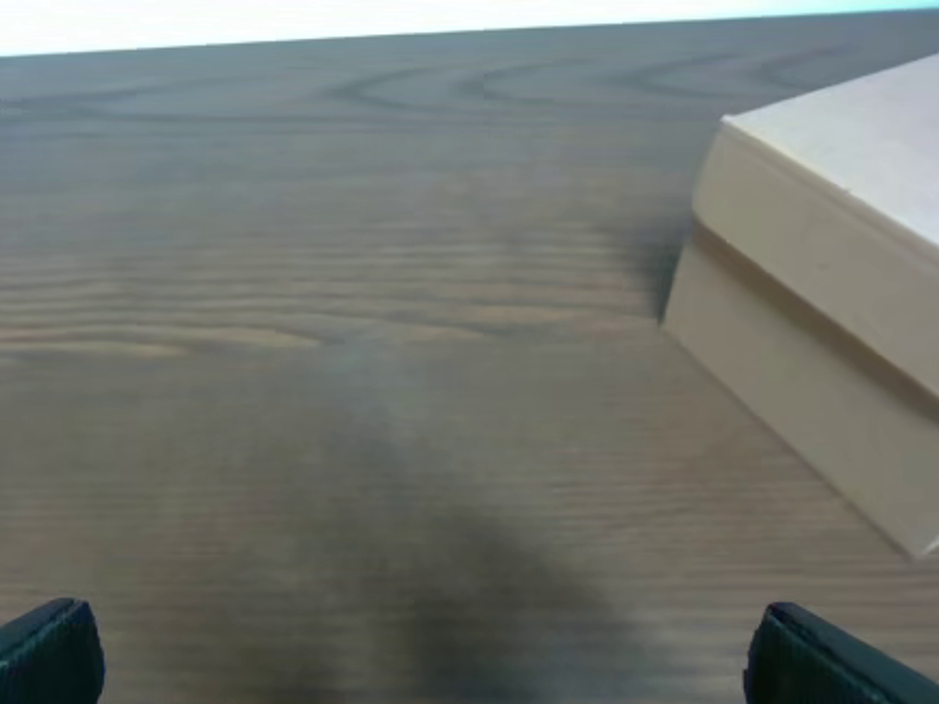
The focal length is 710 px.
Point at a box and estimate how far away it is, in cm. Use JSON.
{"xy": [888, 293], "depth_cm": 20.4}
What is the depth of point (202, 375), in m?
0.307
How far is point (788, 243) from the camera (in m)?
0.231
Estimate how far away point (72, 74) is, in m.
0.524
